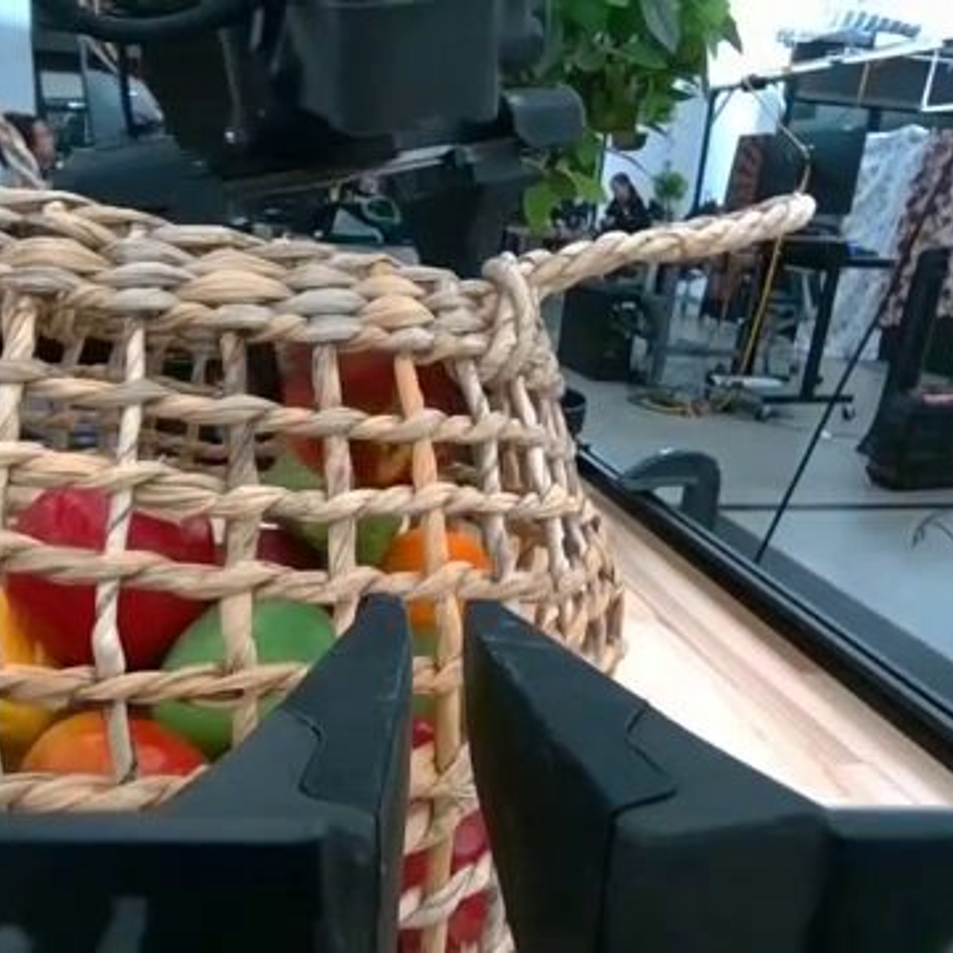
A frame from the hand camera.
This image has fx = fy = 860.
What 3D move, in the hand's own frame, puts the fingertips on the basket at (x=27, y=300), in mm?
Left 86 millimeters, up 27 millimeters and forward 96 millimeters
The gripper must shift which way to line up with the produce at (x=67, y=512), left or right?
Left
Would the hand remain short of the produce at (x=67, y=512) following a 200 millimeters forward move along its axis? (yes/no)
No
